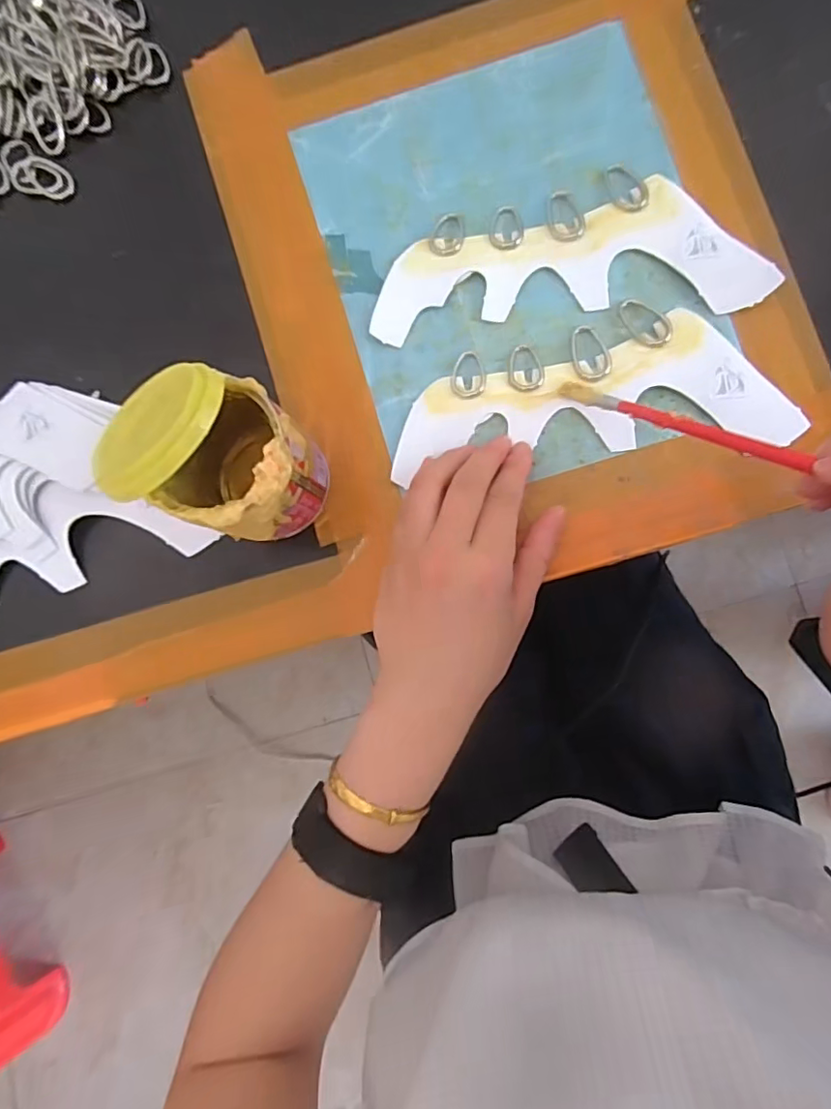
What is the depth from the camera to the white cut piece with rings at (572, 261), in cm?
31.1
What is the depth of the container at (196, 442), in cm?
26.1
